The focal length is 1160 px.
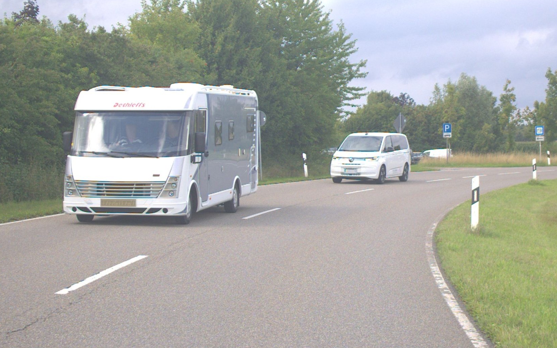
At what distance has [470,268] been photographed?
1398 cm

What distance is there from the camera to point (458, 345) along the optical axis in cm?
911

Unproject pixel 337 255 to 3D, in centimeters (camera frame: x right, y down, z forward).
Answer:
(82, 111, 1591)

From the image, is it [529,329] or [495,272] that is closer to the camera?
[529,329]

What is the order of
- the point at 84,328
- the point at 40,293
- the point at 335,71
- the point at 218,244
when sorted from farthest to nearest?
the point at 335,71 → the point at 218,244 → the point at 40,293 → the point at 84,328

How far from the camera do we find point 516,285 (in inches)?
487

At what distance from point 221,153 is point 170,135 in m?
2.70

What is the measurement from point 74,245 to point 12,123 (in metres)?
12.8

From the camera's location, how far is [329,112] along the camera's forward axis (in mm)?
53749

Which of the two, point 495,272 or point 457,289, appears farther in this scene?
point 495,272

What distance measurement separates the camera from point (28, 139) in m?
30.5

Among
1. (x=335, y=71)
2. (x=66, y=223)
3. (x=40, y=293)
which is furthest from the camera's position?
(x=335, y=71)

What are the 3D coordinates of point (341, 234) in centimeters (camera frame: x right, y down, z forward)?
(105, 101, 1943)

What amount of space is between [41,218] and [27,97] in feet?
25.3

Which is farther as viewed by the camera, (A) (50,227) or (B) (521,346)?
(A) (50,227)

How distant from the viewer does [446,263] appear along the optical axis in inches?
600

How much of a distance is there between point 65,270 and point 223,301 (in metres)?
2.92

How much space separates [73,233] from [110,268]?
5.09 m

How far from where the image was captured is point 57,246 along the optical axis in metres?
16.3

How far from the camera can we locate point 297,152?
193 feet

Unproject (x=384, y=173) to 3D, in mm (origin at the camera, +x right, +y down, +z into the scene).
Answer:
(3875, -12, 42462)

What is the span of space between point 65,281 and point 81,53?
2310 centimetres

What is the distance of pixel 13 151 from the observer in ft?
98.4
